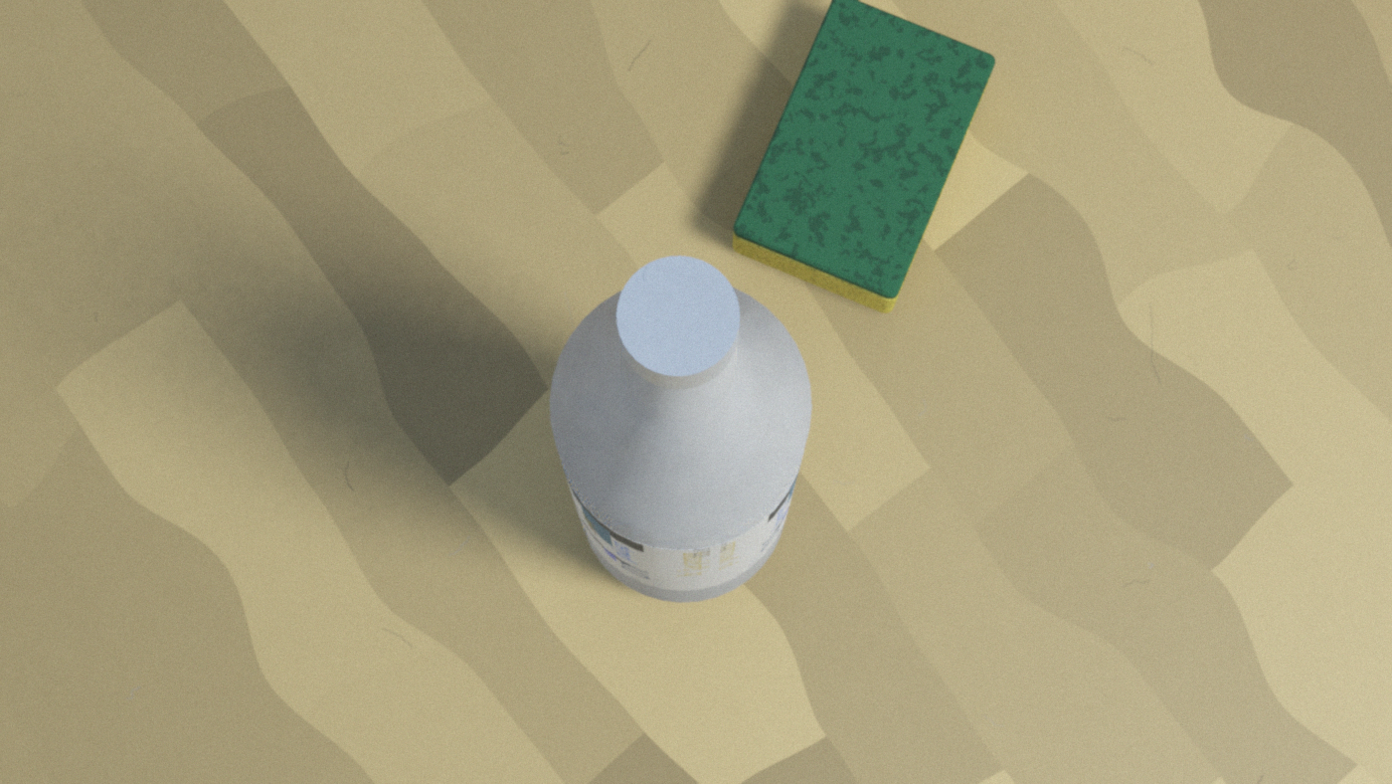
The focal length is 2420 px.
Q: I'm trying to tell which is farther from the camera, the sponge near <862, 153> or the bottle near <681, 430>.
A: Of the sponge near <862, 153> and the bottle near <681, 430>, the one farther from the camera is the sponge.
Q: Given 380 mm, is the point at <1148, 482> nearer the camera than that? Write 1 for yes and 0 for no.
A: 0
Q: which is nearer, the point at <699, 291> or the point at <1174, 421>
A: Between the point at <1174, 421> and the point at <699, 291>, the nearer to the camera turns out to be the point at <699, 291>.
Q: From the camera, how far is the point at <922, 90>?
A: Measured from the camera, the point at <922, 90> is 883 mm away.
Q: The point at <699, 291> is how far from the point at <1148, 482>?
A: The 3D distance between the point at <1148, 482> and the point at <699, 291> comes to 343 mm.
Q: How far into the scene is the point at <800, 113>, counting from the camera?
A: The point at <800, 113> appears at a camera distance of 881 mm.
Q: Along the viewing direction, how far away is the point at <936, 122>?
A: From the viewpoint of this photo, the point at <936, 122> is 881 mm away.
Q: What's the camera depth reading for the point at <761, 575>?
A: From where the picture was taken, the point at <761, 575> is about 879 mm away.
